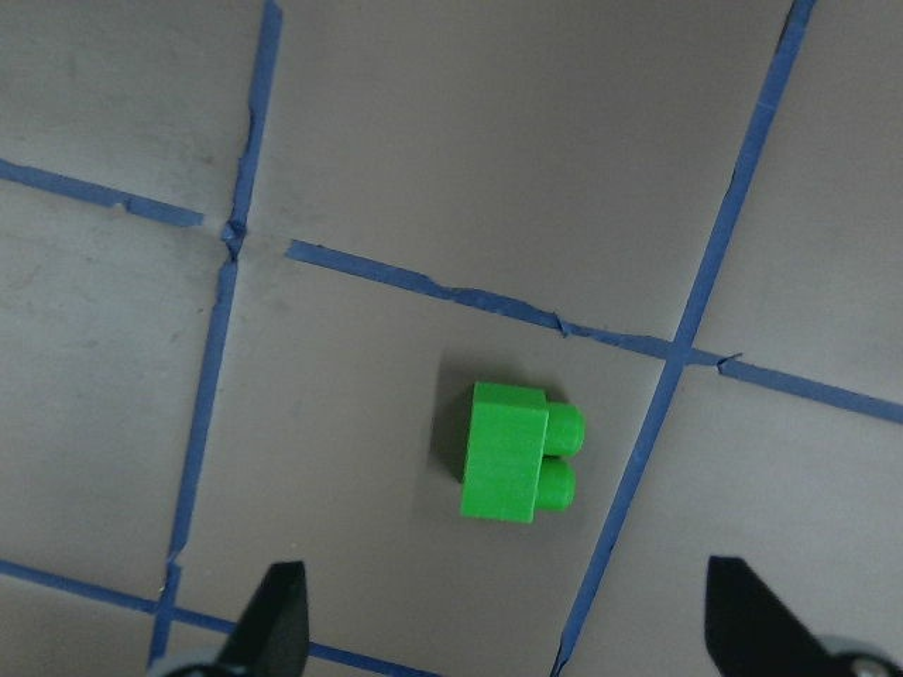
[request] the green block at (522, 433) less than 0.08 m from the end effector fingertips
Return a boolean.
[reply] False
